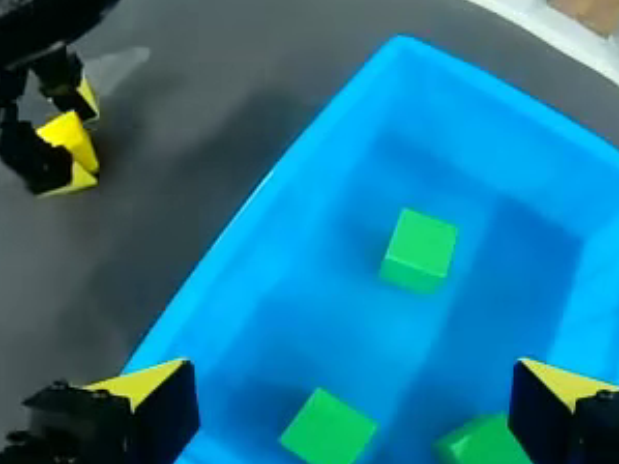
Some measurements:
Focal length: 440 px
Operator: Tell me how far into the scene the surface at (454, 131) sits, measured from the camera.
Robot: 23.4 centimeters or so.
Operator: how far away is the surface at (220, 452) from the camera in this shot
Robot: Maybe 18.7 centimeters.
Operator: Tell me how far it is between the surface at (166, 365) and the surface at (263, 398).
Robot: I get 10.3 centimeters.
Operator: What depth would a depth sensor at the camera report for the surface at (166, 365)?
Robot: It's 10.8 centimeters away.
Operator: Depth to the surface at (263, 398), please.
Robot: That's 19.9 centimeters.
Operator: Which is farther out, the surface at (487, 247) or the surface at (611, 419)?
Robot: The surface at (487, 247) is deeper.
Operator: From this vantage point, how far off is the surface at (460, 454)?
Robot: About 15.5 centimeters.
